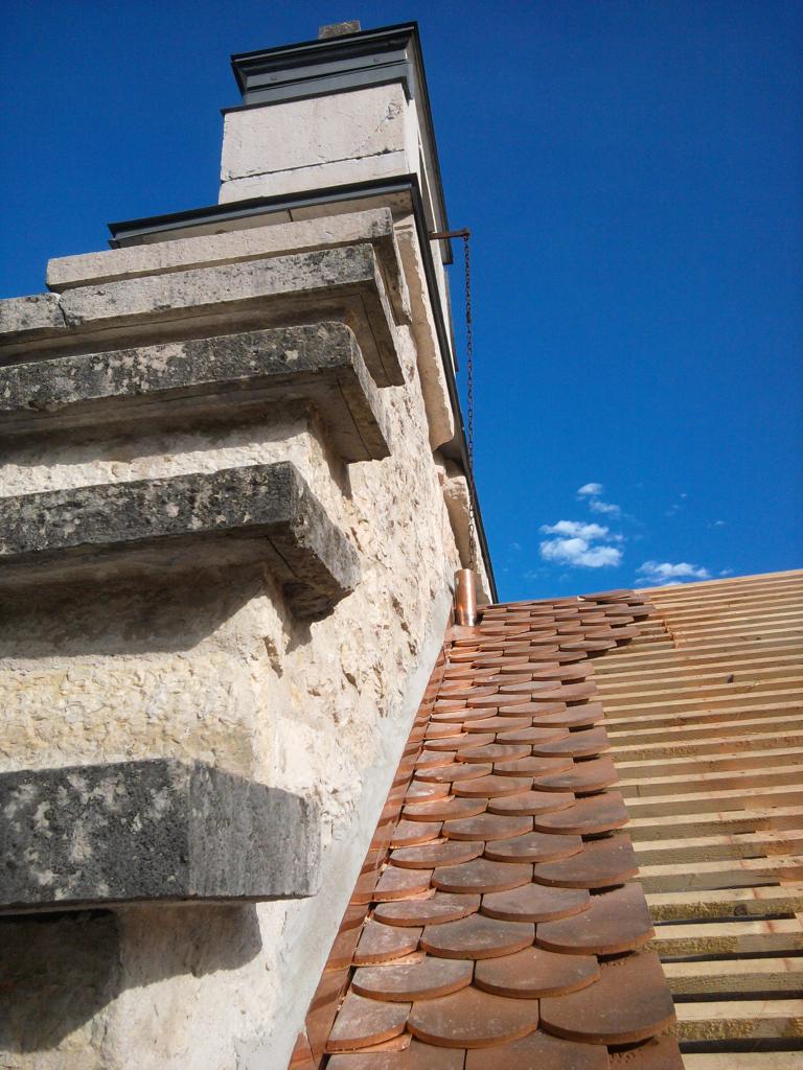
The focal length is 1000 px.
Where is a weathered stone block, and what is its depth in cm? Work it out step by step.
Location: (239, 250)
Edges: (47, 262), (394, 239)
Apparent span = sqrt((394 - 47)^2 + (262 - 239)^2) = 348 px
Actual span ≈ 70.8 cm
Depth = focal length * actual span / apparent span = 1000 * 70.8 / 348 = 203.4 cm
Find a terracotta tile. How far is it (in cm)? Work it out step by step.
Location: (615, 1005)
Edges: (544, 1028), (667, 987)
Apparent span = sqrt((667 - 544)^2 + (1028 - 987)^2) = 130 px
Actual span ≈ 19.3 cm
Depth = focal length * actual span / apparent span = 1000 * 19.3 / 130 = 148.5 cm
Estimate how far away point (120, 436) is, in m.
1.630
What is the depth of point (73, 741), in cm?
140.2
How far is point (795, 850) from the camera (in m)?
1.844
